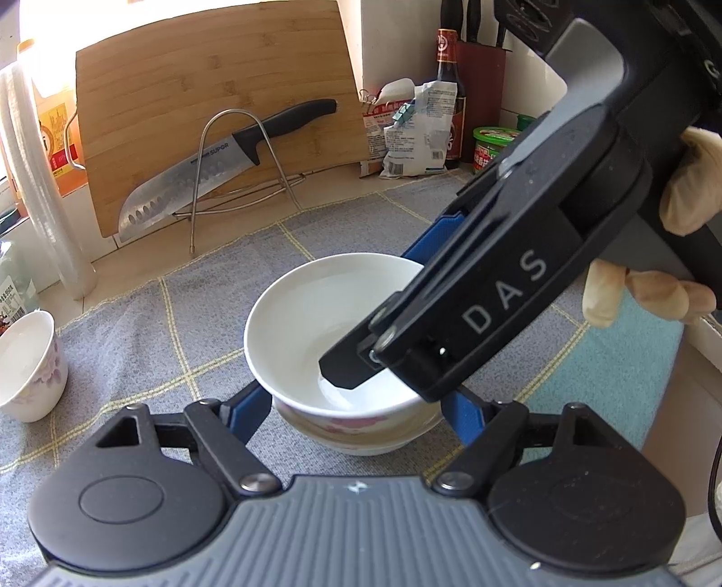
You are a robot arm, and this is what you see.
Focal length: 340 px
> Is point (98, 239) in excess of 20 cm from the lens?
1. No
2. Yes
2. Yes
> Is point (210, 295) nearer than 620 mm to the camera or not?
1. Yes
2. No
1. Yes
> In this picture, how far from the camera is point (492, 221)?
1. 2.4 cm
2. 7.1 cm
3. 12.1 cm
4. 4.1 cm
2. 7.1 cm
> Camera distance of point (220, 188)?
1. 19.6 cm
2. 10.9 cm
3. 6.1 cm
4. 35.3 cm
4. 35.3 cm
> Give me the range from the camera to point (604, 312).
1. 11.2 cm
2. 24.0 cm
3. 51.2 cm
1. 11.2 cm
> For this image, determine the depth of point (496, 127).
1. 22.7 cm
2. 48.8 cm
2. 48.8 cm
